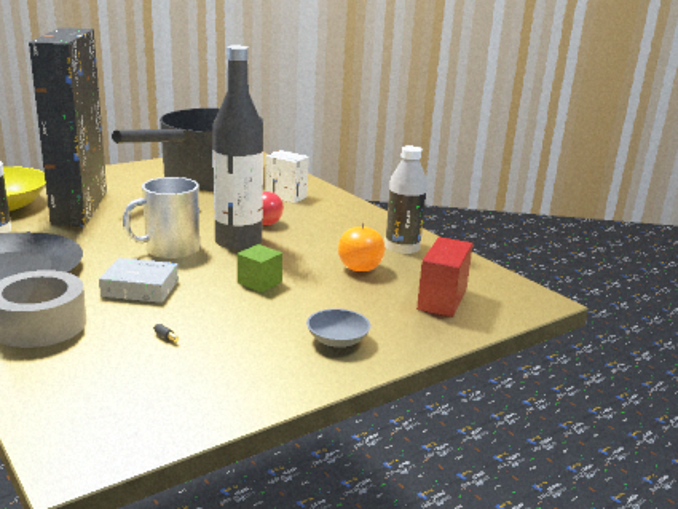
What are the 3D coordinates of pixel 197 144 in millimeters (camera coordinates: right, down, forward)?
(-263, -204, 1363)

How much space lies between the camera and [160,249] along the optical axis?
1.104m

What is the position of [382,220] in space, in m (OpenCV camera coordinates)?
(0.076, -0.059, 1.301)

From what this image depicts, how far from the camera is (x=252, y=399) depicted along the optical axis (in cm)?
78.4

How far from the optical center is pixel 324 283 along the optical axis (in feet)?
3.469

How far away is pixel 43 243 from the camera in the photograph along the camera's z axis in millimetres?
1106

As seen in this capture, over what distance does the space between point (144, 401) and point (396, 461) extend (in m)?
1.505

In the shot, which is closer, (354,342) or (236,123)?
(354,342)

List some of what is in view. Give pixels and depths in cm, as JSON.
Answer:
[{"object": "plate", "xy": [2, 259], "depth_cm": 106.5}, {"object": "mug", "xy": [168, 217], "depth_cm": 108.3}, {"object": "box", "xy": [287, 176], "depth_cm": 134.8}]

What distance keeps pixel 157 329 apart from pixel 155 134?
50.9cm

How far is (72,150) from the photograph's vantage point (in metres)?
1.155

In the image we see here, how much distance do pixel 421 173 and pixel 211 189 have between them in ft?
1.489

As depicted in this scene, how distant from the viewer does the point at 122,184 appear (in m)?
1.412

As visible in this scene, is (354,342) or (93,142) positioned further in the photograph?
(93,142)

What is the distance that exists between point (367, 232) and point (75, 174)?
48.1cm

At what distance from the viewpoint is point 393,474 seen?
2.104m

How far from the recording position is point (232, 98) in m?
1.080
